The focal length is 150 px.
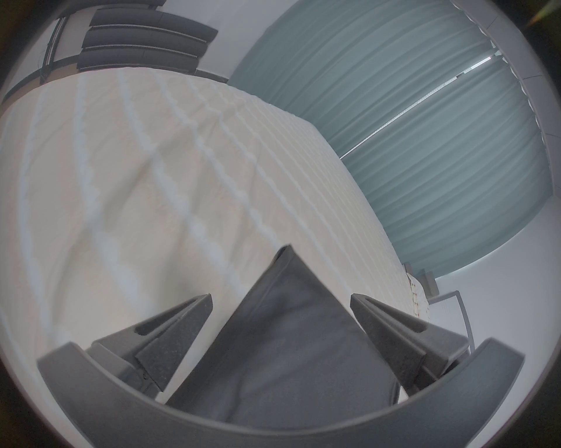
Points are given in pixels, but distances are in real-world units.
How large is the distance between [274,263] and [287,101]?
170.3 cm

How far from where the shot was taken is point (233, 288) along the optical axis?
135 mm

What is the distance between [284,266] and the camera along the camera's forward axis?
7.12 inches

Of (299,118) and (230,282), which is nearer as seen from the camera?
(230,282)

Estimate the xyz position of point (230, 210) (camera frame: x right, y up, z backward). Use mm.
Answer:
(-57, 16, -175)

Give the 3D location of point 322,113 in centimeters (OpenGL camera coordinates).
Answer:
(40.2, 102.7, -118.2)

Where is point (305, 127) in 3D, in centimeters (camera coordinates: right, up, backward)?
(14.5, 53.8, -75.7)

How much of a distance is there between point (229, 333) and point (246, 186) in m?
0.18

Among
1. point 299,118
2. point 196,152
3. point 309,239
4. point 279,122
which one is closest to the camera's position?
point 196,152

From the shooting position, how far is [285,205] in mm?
255

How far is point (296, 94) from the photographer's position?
1213mm

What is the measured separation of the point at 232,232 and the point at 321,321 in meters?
0.16

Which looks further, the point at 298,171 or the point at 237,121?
the point at 298,171

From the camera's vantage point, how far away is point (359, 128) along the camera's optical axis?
1.09m

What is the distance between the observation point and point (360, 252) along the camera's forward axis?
1.356ft

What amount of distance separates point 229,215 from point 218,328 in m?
0.12

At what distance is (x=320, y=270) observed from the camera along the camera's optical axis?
0.791 ft

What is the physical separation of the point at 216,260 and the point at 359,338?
28.4cm

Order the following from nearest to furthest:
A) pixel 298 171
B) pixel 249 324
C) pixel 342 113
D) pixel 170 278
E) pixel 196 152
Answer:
pixel 170 278 → pixel 249 324 → pixel 196 152 → pixel 298 171 → pixel 342 113

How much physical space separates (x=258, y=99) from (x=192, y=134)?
44.9cm

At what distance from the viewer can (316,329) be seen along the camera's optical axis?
0.551ft

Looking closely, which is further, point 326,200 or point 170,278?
point 326,200

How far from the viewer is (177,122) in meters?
0.17
